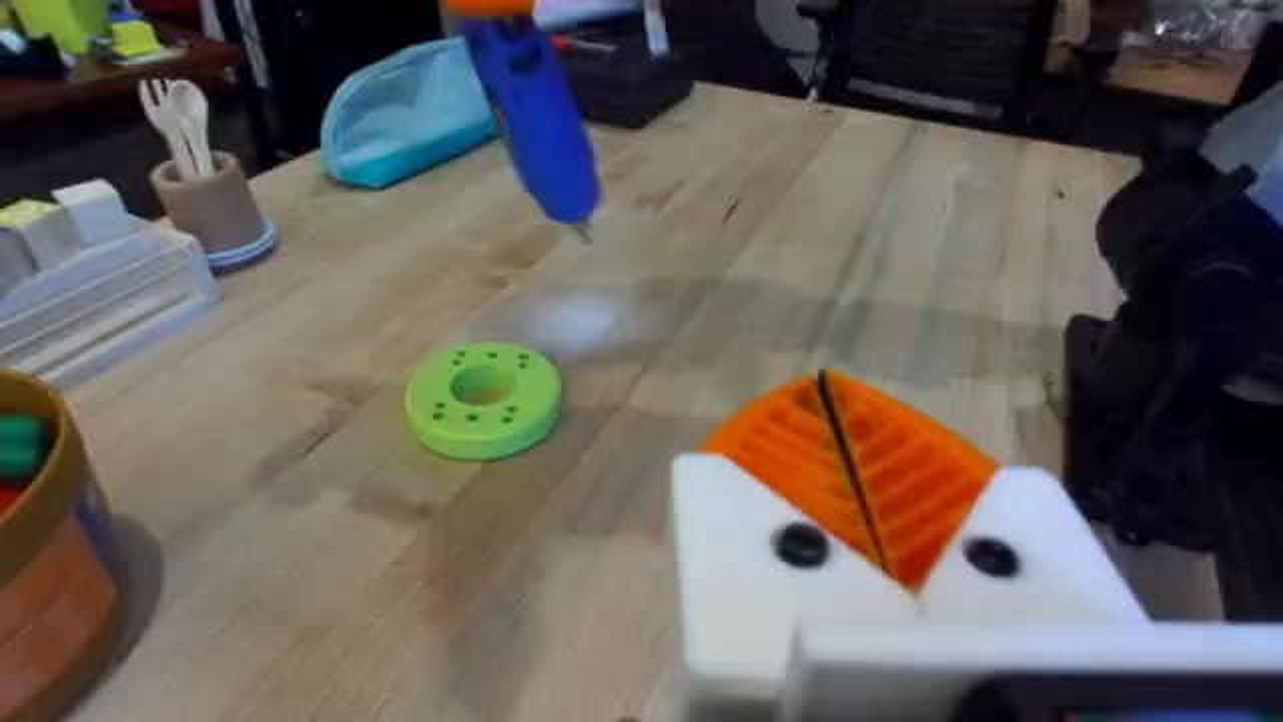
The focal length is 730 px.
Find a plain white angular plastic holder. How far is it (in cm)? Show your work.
Location: (131, 289)
Opposite edges: (72, 257), (129, 354)
Apparent span = √((129 − 72)² + (354 − 257)²) = 113 px
Actual span ≈ 6.6 cm
Distance = focal length × actual span / apparent span = 730 × 6.6 / 113 = 42.6 cm
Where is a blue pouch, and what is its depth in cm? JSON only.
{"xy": [407, 113], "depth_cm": 67.9}
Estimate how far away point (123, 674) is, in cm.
29.7
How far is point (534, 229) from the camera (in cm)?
61.5
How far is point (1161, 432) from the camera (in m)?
0.370
